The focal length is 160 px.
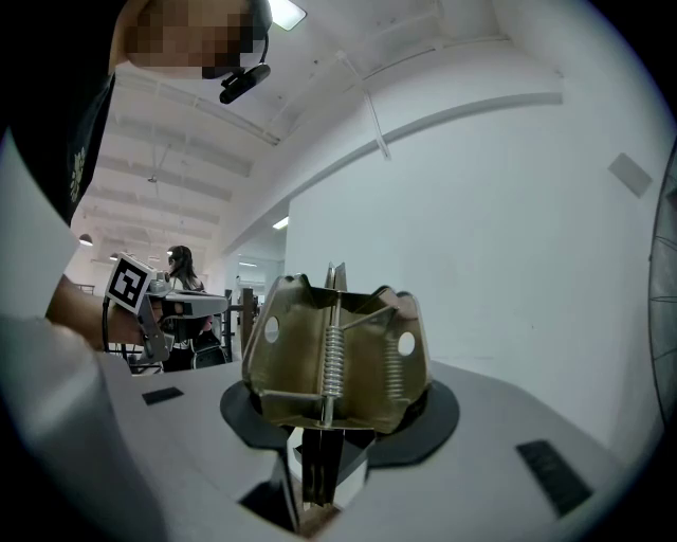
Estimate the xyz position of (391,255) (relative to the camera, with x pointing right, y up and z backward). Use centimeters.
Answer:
(26.0, 7.4, -79.0)

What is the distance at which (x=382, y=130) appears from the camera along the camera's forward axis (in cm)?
84.2

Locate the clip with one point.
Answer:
[336,355]

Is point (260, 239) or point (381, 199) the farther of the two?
point (260, 239)

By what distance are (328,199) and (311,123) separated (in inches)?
48.71

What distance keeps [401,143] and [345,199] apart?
51.9 centimetres

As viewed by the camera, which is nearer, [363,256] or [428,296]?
[428,296]

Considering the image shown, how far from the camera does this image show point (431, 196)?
684mm

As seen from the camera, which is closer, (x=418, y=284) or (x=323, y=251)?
(x=418, y=284)

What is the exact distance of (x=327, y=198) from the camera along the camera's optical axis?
1168mm

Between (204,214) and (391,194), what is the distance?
227.26 inches

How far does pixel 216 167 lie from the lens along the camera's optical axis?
253.0 centimetres

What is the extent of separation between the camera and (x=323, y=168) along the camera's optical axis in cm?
116.4

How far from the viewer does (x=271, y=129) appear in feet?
5.668

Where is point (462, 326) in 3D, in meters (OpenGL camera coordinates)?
(0.500, -0.232, -0.543)

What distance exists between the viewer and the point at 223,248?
330.4cm

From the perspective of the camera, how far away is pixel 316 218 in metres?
1.212

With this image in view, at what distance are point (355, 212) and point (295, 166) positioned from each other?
3.448 ft
